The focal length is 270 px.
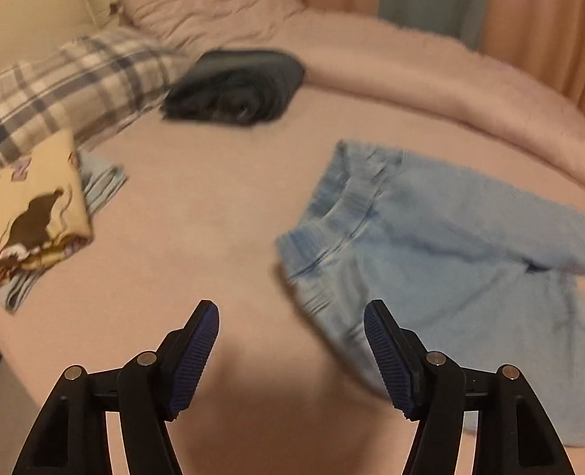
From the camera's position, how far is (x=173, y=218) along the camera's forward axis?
0.29 meters

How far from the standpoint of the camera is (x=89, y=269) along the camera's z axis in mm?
234

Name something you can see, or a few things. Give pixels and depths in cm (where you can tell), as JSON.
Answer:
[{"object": "pink bed sheet", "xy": [189, 217], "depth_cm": 29.6}, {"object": "folded dark garment", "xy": [237, 88]}, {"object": "plaid pillow", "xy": [50, 92]}]

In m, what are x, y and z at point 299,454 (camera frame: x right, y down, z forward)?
(0.005, 0.153, 0.151)

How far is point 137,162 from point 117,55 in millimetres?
286

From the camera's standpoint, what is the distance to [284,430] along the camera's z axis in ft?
0.53

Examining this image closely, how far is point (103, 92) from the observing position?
34.0 centimetres

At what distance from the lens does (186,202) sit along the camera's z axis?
310mm

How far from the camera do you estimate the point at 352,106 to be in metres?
0.50

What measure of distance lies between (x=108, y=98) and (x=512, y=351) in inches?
25.62

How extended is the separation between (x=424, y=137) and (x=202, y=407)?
51.4cm

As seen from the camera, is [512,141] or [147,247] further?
[512,141]

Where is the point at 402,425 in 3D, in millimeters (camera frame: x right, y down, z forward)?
(84, 145, 164)

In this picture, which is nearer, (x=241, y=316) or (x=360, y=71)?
(x=241, y=316)

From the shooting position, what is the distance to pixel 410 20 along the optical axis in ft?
2.90

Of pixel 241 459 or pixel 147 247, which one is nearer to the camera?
pixel 241 459

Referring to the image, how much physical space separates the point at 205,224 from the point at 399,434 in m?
0.28

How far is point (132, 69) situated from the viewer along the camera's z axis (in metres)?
0.39
